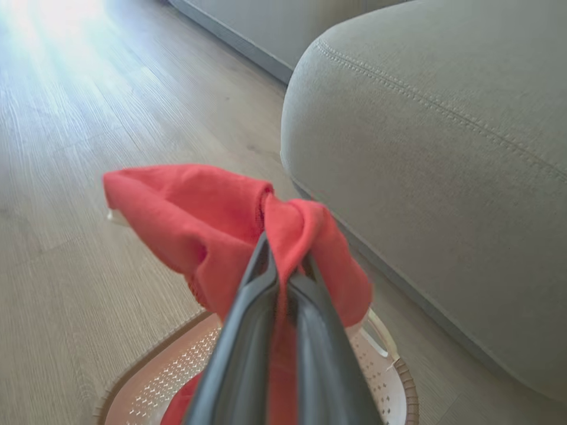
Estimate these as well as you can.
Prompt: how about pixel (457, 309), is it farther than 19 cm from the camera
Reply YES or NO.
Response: YES.

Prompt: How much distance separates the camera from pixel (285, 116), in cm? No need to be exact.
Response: The depth is 47 cm.

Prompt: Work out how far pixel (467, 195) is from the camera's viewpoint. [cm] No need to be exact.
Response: Around 28 cm.

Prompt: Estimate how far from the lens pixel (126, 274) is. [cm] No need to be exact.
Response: It's 53 cm away.

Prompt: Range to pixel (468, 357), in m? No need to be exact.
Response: Somewhere near 0.46 m.

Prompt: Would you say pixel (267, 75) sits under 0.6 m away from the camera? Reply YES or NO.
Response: NO.

